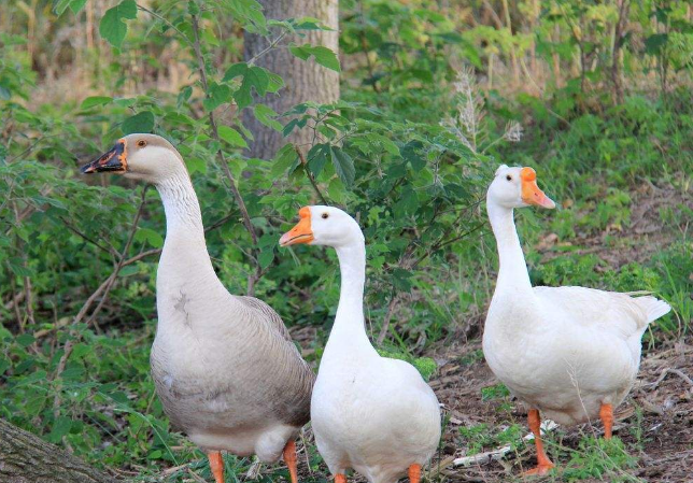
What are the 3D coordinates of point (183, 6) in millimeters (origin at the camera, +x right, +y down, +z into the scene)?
(-991, -1426, 12070)

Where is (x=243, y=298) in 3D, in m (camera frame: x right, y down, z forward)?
(-0.54, 0.30, 10.37)

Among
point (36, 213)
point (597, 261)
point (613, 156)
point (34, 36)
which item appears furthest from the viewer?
point (34, 36)

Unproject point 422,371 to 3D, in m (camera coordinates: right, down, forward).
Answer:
(0.36, 0.63, 9.55)

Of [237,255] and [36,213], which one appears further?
[237,255]

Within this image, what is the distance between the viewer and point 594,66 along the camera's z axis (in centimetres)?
1953

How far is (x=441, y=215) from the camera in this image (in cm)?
1191

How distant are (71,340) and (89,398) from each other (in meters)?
0.48

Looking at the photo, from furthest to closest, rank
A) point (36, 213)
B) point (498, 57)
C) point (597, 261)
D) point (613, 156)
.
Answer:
point (498, 57)
point (613, 156)
point (597, 261)
point (36, 213)

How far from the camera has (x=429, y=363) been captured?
31.1 feet

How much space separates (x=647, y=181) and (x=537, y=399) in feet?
24.0

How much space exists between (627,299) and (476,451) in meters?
1.21

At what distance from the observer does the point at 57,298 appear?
55.6 ft

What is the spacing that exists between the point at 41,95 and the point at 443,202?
1553 cm

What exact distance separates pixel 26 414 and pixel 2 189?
1.75 meters

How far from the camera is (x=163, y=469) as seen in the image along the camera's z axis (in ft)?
40.1

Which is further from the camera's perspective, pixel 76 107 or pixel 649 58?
pixel 76 107

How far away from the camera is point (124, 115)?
712 inches

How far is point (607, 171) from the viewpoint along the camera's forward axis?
1691cm

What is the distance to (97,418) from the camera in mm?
14148

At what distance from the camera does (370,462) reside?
28.6ft

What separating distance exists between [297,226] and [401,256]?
3179 mm

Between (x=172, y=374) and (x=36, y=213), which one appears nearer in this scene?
(x=172, y=374)
